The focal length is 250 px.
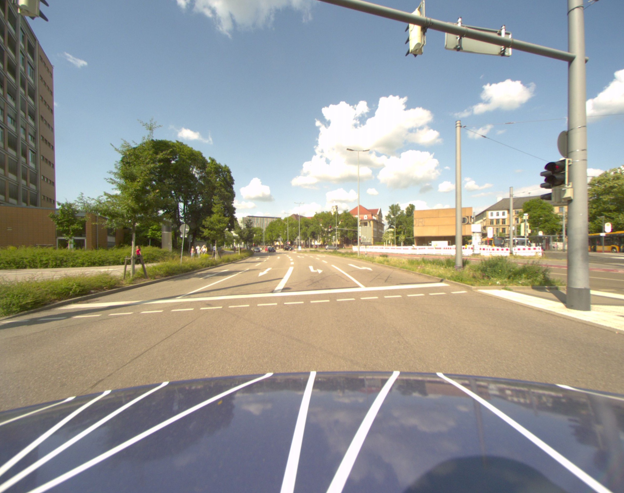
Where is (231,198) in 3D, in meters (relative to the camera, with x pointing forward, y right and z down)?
(41.03, -13.28, -7.92)

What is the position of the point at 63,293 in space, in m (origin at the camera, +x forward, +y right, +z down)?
(7.79, -7.80, 1.50)

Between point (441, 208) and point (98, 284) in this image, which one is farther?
point (441, 208)

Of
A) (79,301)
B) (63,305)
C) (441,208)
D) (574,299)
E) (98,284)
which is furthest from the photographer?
(441,208)

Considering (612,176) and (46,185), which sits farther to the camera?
(612,176)

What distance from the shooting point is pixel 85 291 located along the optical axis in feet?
27.1

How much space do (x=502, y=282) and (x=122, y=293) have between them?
13.9 metres

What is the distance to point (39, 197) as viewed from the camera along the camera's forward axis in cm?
4365

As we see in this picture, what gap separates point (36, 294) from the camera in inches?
284

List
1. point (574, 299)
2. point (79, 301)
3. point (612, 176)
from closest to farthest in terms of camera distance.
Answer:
point (574, 299) → point (79, 301) → point (612, 176)

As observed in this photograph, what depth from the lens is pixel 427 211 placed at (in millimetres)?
43406

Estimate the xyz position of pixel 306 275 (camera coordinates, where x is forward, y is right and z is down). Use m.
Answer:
(13.53, -0.30, 1.60)

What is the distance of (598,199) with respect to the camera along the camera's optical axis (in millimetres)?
63869

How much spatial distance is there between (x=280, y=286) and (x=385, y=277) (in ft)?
16.3

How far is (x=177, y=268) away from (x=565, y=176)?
16.2m

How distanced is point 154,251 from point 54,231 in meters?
9.51

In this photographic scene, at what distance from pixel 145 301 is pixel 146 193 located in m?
6.25

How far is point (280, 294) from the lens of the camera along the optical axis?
27.9 ft

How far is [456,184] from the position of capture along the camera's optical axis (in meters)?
11.2

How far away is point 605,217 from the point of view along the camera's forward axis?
63.4 meters

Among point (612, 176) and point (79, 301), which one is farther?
point (612, 176)

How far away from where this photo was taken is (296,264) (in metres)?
21.0

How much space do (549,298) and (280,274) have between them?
11.6m
